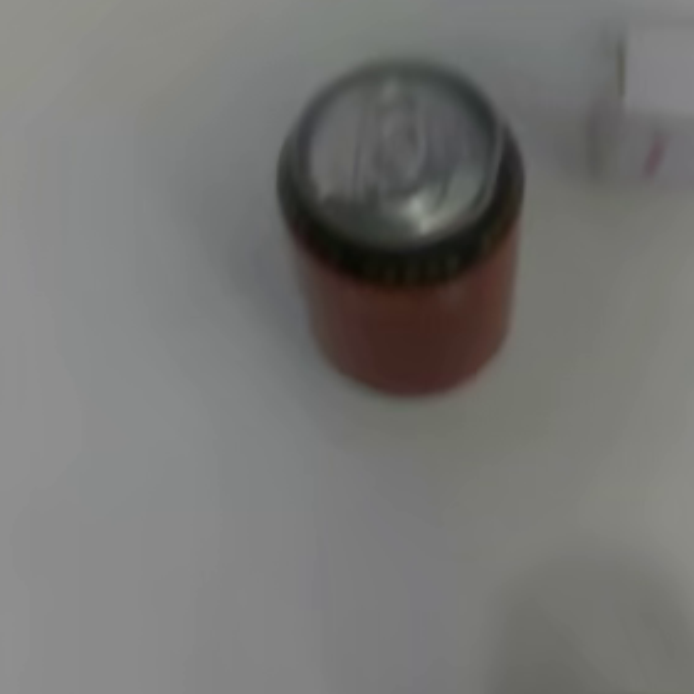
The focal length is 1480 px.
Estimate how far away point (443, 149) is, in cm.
37.1
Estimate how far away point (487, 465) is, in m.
0.456
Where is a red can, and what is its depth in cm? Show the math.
Location: (398, 181)
Endpoints: (290, 228), (517, 228)
Size in the image = 517 - 290 = 227 px
True size ~ 5.8 cm
Depth = focal length * true size / size in the image = 1480 * 5.8 / 227 = 37.8 cm
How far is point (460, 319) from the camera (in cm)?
40.8
